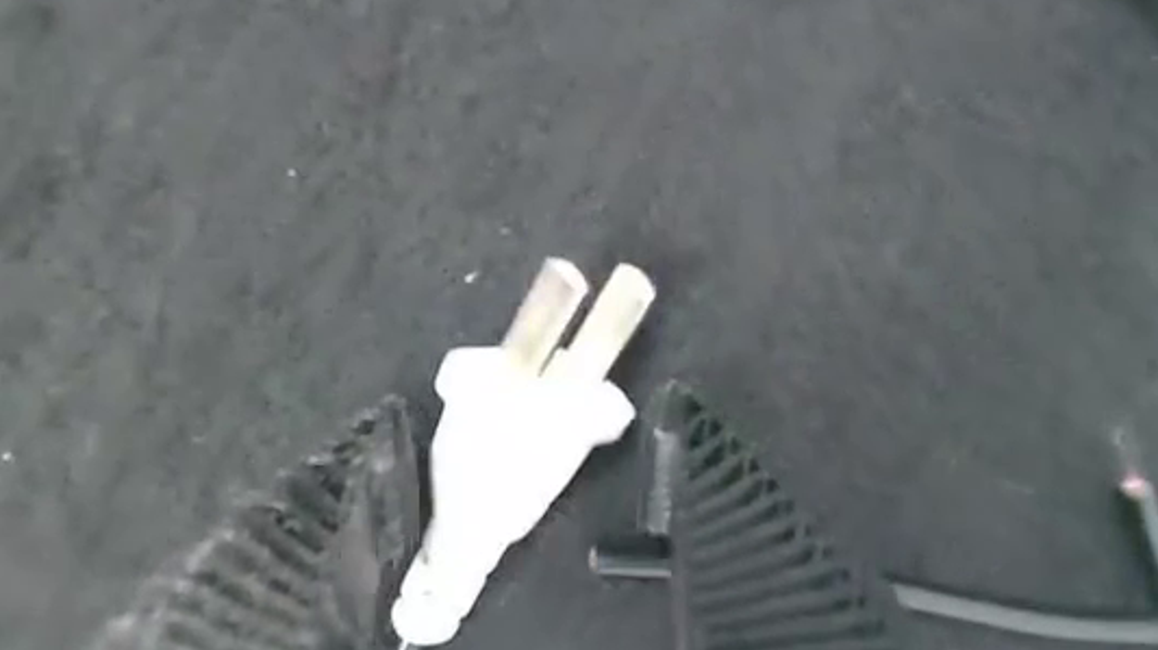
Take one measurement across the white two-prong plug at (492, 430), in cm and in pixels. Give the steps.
True size ≈ 2.0 cm
Edges: (435, 382), (563, 490)
Apparent size = √((563 − 435)² + (490 − 382)²) = 167 px
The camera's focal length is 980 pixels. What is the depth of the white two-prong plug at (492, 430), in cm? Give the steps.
Depth = focal length × true size ÷ apparent size = 980 × 2.0 ÷ 167 = 11.7 cm
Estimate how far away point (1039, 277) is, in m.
0.126
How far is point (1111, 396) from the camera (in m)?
0.130
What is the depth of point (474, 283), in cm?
12.0
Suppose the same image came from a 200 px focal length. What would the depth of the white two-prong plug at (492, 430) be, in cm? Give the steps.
Depth = focal length × true size ÷ apparent size = 200 × 2.0 ÷ 167 = 2.4 cm
